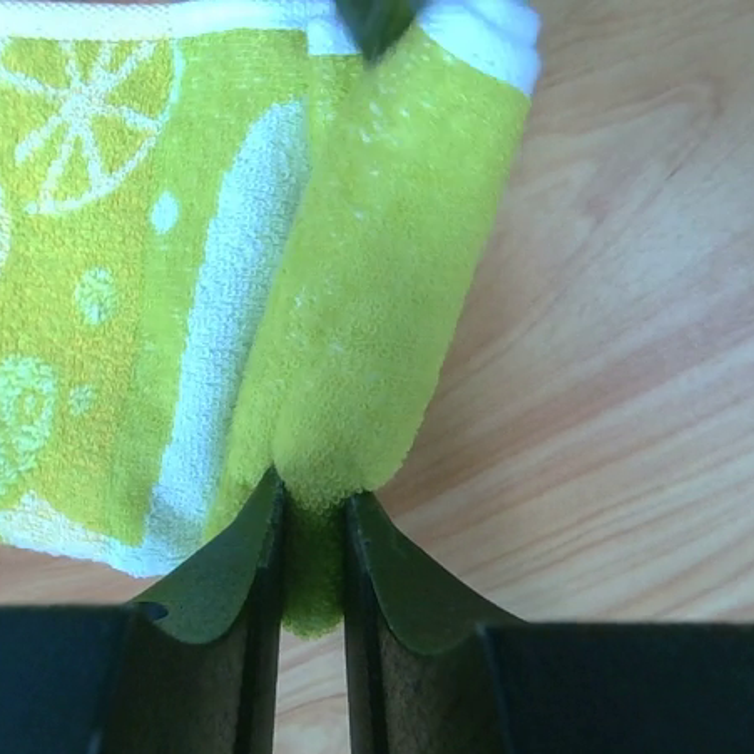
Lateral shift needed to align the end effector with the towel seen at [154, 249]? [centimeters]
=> 3.5 centimeters left.
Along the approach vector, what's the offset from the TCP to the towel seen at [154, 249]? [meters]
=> 0.037 meters.
